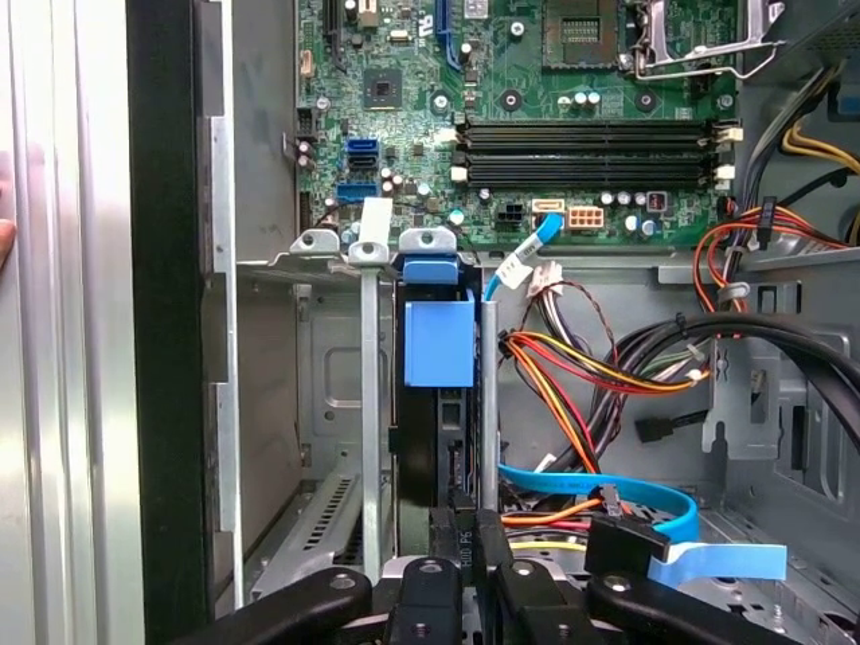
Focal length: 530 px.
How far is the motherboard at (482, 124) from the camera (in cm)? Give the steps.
True size ≈ 23.5 cm
Edge pixels: (298, 124), (731, 124)
Size in the image = 731 - 298 = 433 px
Depth = focal length * true size / size in the image = 530 * 23.5 / 433 = 28.8 cm
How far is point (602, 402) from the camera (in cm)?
25.8
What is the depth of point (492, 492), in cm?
17.5
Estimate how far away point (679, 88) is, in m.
0.294
